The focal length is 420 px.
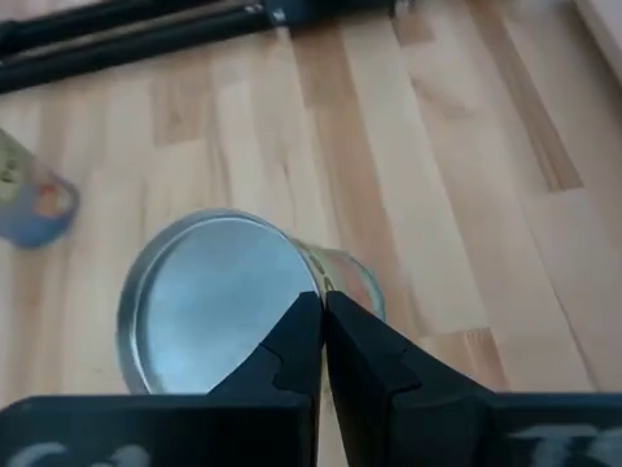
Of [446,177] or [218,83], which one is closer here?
[446,177]

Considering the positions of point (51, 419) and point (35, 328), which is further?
point (35, 328)

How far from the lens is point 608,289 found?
26.2 cm

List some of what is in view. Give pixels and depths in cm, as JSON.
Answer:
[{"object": "silver-topped can", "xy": [211, 301], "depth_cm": 12.8}]

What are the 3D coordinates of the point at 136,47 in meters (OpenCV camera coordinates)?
(-0.164, -0.175, 0.384)

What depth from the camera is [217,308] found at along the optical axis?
12.8 centimetres

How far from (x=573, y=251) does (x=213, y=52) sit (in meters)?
0.331

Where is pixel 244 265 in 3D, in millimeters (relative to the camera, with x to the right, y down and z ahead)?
(-21, 10, 127)

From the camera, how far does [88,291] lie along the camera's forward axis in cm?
29.9

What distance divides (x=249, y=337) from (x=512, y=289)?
0.203 m

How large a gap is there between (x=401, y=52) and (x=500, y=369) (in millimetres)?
256

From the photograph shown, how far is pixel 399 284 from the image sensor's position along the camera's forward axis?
27.7cm

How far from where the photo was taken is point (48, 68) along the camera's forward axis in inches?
15.21

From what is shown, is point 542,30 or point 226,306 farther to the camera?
point 542,30

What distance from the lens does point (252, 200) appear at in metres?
0.315

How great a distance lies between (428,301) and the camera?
27.0 cm

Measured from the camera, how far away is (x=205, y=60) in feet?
1.250

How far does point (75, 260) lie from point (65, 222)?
0.035m
